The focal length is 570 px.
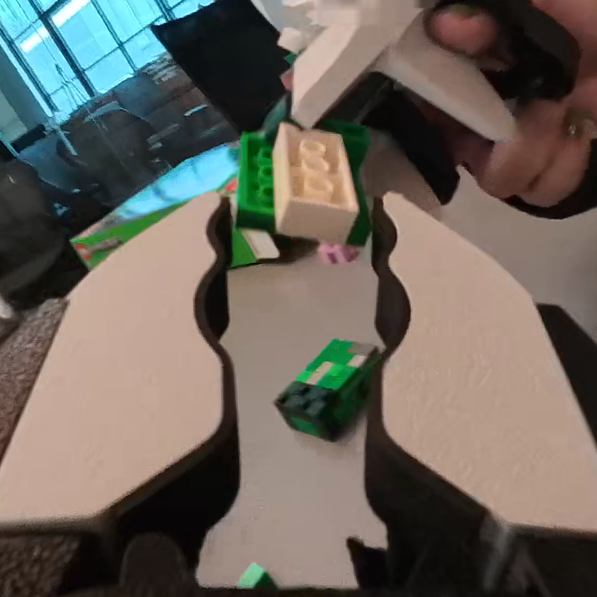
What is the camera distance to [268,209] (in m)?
0.129

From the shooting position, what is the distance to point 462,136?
0.680 ft

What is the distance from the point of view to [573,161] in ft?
0.655

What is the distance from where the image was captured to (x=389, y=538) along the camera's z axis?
0.205 meters

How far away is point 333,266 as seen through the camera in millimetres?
428

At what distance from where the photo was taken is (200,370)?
82mm

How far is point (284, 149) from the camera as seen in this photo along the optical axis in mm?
131

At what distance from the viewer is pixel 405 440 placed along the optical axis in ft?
0.242
